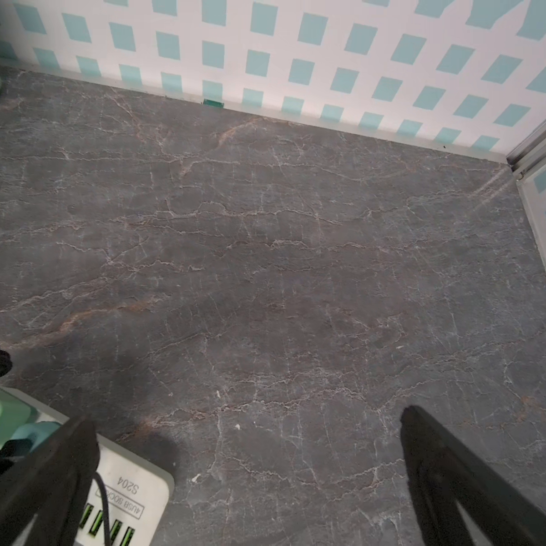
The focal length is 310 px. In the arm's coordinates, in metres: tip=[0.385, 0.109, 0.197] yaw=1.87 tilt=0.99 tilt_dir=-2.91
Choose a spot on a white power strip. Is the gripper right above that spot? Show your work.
White power strip: pixel (139, 484)
Spot straight below the gripper: (221, 446)
Error right in the picture: about -0.057 m
Error up in the picture: about -0.023 m
Picture right, in the arm's axes = (cos(yaw), sin(yaw)) = (cos(1.87), sin(1.87)) = (-0.295, 0.956)
Picture up, in the arm's axes = (-sin(yaw), cos(yaw)) = (-0.956, -0.295)
Move = error right * picture right + error up * picture up = -0.057 * (-0.295, 0.956) + (-0.023) * (-0.956, -0.295) = (0.039, -0.048) m
Goal = tip + move = (0.385, 0.109) + (0.039, -0.048) = (0.424, 0.061) m
Distance to move = sqrt(0.039^2 + (-0.048)^2) = 0.062 m
Lined up (within 0.02 m)? 0.062 >= 0.02, so no
